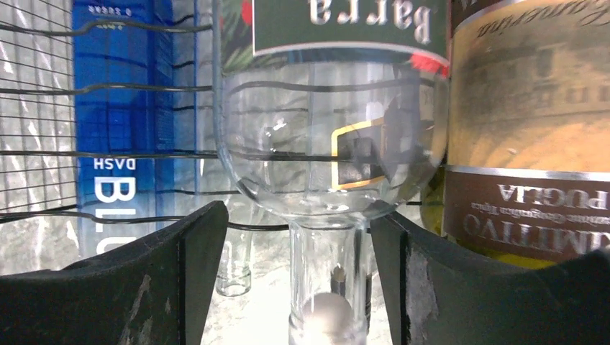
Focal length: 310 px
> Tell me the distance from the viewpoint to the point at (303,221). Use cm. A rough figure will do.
11 centimeters
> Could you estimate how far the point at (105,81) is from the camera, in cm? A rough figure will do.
24 centimeters
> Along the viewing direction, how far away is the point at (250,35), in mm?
97 millimeters
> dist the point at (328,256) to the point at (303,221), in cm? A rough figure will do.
2 centimeters
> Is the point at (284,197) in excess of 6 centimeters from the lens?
yes
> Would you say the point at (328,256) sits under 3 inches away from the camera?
no
